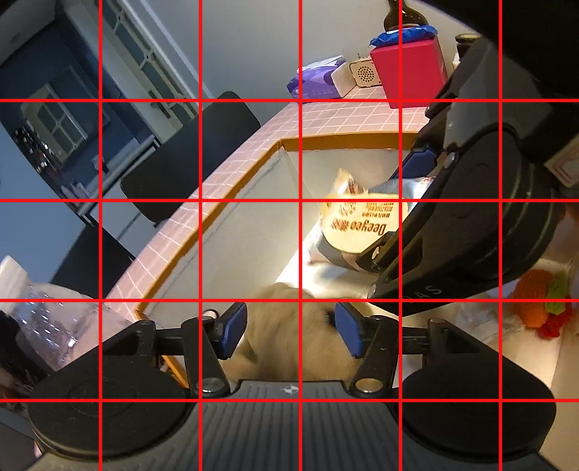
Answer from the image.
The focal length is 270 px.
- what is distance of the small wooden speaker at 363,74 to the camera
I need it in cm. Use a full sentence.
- The camera's distance to the small wooden speaker at 363,74 comes out to 53.5 centimetres.
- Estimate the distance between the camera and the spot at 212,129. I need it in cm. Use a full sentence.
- The depth of the spot at 212,129 is 66.4 centimetres.
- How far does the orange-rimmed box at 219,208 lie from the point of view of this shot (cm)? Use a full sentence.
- The camera is separated from the orange-rimmed box at 219,208 by 23.5 centimetres.
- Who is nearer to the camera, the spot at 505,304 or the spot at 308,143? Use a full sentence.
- The spot at 505,304 and the spot at 308,143 differ in depth, and the closer of them is the spot at 505,304.
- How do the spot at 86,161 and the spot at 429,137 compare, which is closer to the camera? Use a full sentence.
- Checking the spot at 86,161 against the spot at 429,137, the one with less depth is the spot at 429,137.
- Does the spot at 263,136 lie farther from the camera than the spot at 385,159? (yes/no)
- Yes.
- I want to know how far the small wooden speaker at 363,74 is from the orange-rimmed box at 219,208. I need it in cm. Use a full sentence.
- The direct distance between the small wooden speaker at 363,74 and the orange-rimmed box at 219,208 works out to 53.0 centimetres.
